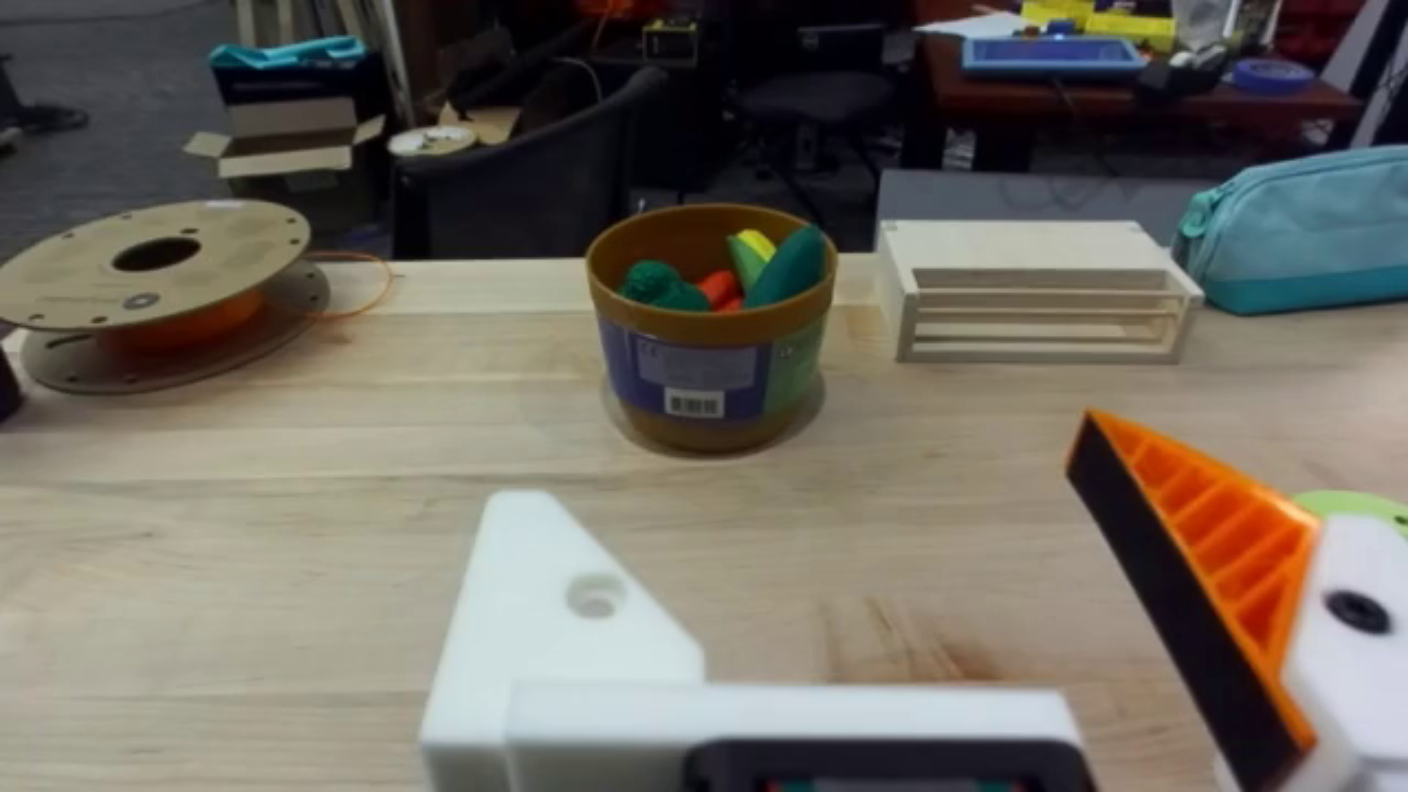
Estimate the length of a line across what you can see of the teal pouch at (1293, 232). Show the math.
Real span: about 10.1 cm
Edges: (1286, 164), (1302, 308)
Span in the image = sqrt((1302 - 1286)^2 + (308 - 164)^2) = 145 px
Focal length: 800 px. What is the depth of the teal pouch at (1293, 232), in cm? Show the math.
Distance from the camera = focal length * real span / span in the image = 800 * 10.1 / 145 = 55.7 cm
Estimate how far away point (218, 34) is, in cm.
504.0
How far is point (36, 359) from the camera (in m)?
0.546
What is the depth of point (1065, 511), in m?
0.416
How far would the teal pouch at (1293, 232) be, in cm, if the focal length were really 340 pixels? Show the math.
Distance from the camera = focal length * real span / span in the image = 340 * 10.1 / 145 = 23.7 cm
